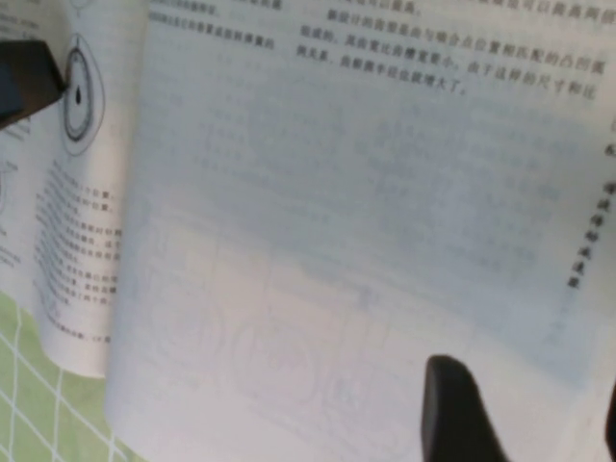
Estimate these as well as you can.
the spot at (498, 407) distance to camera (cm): 15.1
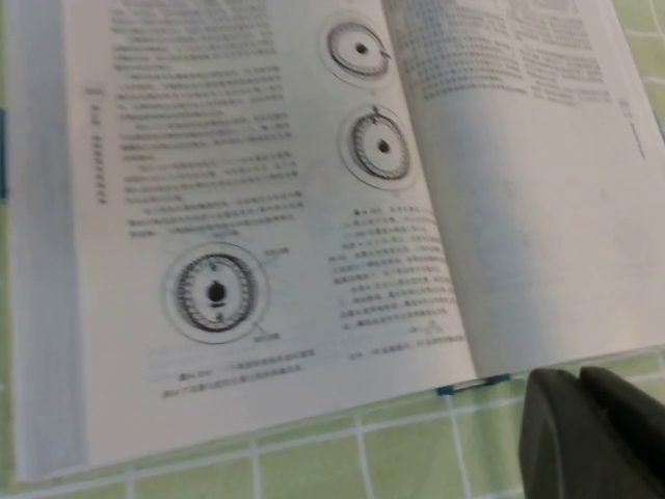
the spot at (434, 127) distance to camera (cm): 35.1
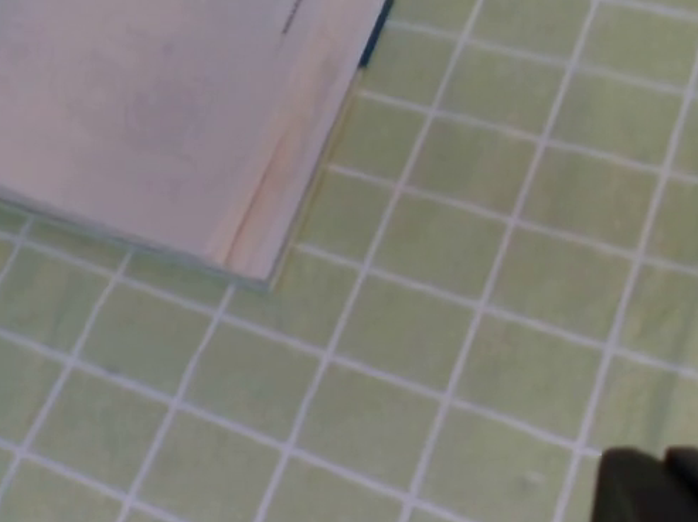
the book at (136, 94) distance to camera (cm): 37.3
